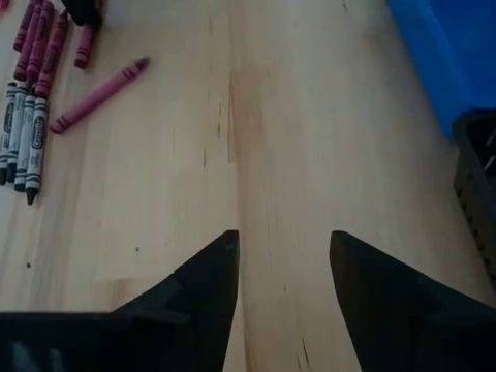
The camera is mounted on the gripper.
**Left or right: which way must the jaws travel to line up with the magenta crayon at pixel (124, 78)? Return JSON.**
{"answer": "left"}

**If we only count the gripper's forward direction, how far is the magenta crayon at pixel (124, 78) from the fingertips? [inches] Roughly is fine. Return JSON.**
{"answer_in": 7}

